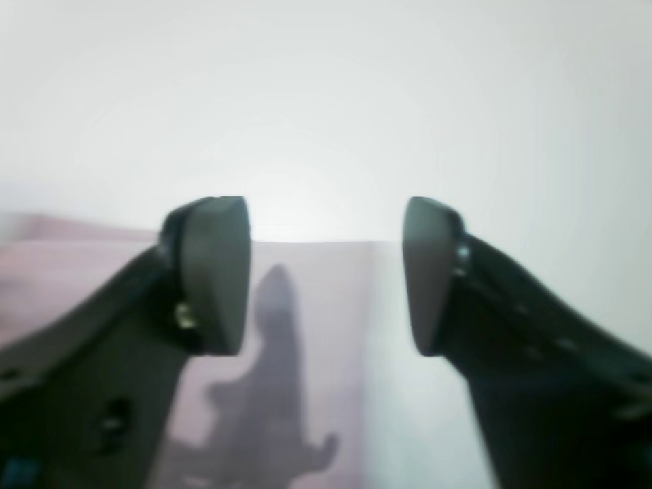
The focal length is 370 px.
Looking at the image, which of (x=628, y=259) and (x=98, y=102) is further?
(x=628, y=259)

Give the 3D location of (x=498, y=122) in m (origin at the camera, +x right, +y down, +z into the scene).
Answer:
(0.139, -0.098, 0.291)

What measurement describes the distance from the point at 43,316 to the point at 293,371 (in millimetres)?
130

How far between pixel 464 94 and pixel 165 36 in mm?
210

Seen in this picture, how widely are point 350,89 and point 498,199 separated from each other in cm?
14.0

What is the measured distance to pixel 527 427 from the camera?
0.060m

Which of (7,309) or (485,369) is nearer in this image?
(485,369)

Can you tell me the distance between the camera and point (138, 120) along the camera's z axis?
209mm

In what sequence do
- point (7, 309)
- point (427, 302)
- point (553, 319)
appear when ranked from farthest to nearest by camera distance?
point (7, 309)
point (427, 302)
point (553, 319)

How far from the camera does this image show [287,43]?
242 mm

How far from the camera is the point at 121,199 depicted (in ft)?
0.668

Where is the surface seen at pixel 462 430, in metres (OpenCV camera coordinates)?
(0.094, 0.128, 0.249)

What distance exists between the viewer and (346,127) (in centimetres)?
24.9

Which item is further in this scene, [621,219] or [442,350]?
[621,219]

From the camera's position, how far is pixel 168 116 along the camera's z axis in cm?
21.4

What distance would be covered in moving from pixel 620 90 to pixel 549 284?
0.720ft

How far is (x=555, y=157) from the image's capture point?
1.010ft

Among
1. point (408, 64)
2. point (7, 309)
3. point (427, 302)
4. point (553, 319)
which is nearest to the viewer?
point (553, 319)

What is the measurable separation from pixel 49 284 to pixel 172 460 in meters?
0.108

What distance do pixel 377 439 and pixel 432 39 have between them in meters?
0.285

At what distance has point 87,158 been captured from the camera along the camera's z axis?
7.85 inches

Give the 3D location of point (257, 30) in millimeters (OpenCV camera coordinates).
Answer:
(-42, -134, 237)

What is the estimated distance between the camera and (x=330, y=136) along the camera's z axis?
24.4 cm
